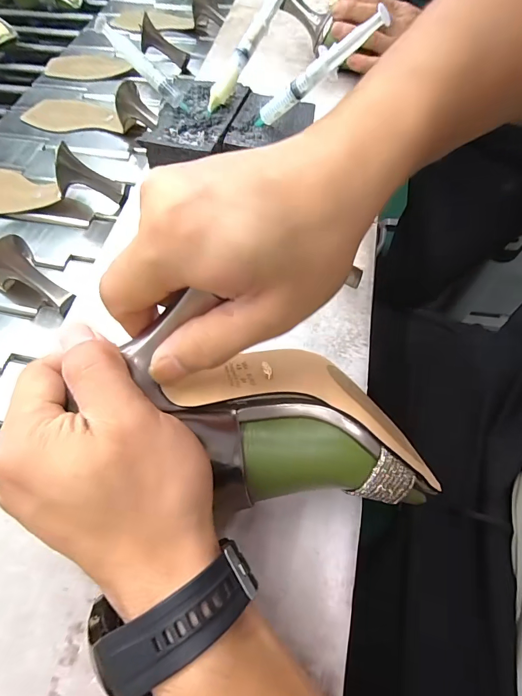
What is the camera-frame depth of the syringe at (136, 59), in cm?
39.1
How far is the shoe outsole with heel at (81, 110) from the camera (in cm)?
51.3
